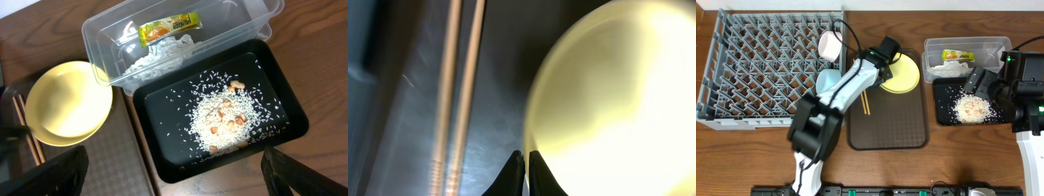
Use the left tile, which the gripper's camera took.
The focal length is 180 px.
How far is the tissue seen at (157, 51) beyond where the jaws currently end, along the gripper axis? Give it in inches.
12.0 in along the approach axis.

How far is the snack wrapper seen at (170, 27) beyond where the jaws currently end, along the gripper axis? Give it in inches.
12.7 in along the approach axis.

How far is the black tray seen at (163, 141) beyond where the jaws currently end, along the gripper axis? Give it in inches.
8.6 in along the approach axis.

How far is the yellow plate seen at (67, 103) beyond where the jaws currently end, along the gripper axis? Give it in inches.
11.4 in along the approach axis.

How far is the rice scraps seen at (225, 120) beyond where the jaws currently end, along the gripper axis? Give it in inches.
8.8 in along the approach axis.

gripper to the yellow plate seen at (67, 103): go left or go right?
The answer is left.

